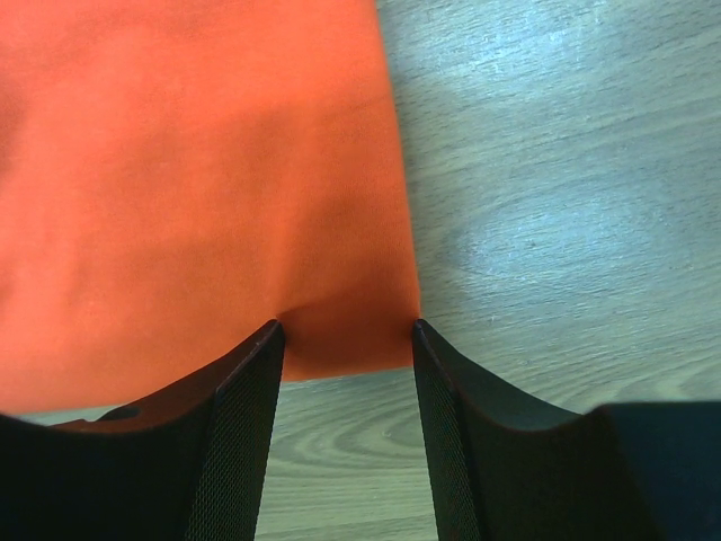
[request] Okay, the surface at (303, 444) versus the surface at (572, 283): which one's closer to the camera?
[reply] Looks like the surface at (572, 283).
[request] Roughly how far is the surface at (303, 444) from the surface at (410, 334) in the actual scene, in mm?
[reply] Looks like 68 mm.
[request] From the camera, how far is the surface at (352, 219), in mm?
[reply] Looks like 141 mm.
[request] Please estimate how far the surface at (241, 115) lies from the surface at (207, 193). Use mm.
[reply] About 27 mm apart.
